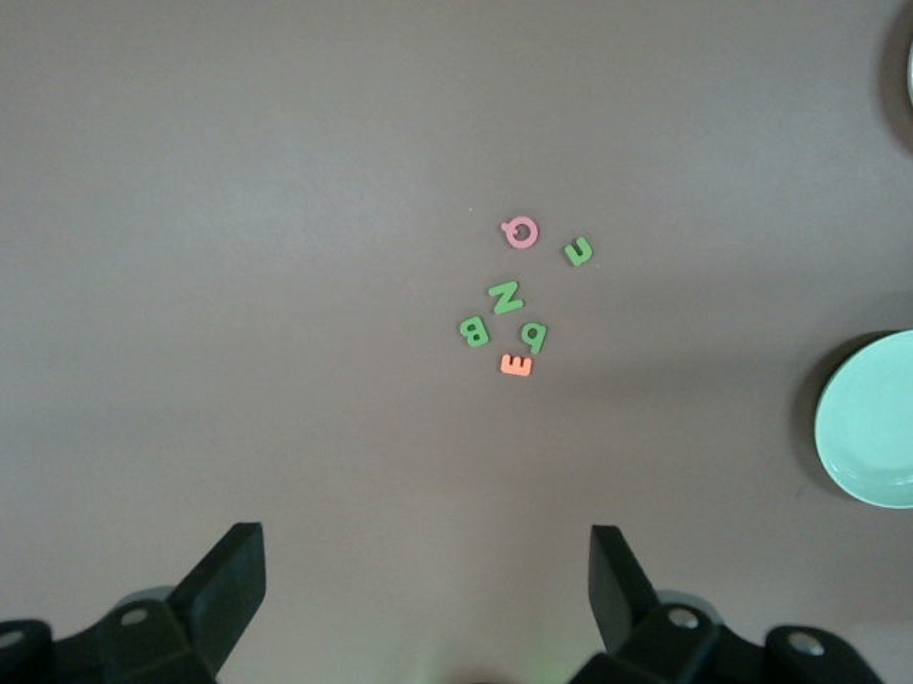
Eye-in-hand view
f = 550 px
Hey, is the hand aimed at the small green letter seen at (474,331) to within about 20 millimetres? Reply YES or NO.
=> NO
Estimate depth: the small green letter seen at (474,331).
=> 605 millimetres
